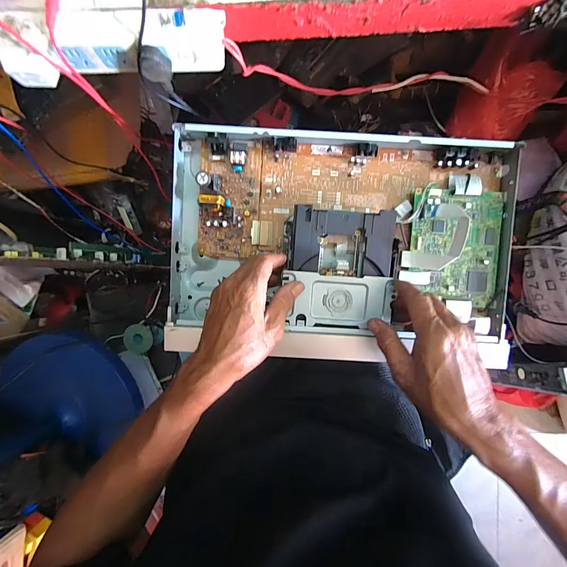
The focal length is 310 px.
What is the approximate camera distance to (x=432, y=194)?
0.379 m

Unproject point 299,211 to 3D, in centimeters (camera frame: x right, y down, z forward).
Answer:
(1.9, -8.5, 36.5)

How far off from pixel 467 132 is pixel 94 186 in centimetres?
76.1

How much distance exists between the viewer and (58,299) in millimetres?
773

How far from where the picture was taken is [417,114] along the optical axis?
1.988 feet

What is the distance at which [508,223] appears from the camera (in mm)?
381

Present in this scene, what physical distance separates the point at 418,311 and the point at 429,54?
562 mm

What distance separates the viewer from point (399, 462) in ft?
1.105

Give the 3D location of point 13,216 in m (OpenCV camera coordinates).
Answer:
(-0.467, -0.115, 0.533)

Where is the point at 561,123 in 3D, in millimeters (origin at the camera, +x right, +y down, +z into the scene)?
(526, -302, 583)

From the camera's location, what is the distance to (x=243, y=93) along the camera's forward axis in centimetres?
63.4

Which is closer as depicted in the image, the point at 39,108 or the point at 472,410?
the point at 472,410

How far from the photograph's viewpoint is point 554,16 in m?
0.314

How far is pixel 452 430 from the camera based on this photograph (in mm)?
282

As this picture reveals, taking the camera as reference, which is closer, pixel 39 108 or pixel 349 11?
pixel 349 11

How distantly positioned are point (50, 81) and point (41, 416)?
0.545 meters

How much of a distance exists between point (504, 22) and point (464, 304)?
12.27 inches

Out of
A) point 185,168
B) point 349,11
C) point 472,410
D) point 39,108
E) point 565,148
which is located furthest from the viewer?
point 565,148

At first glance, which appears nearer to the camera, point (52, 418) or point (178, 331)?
point (178, 331)

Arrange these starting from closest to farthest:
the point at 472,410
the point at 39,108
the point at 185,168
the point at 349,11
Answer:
the point at 472,410 → the point at 349,11 → the point at 185,168 → the point at 39,108

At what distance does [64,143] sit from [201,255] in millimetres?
397

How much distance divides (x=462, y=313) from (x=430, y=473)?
0.189 m

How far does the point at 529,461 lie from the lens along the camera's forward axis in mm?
267
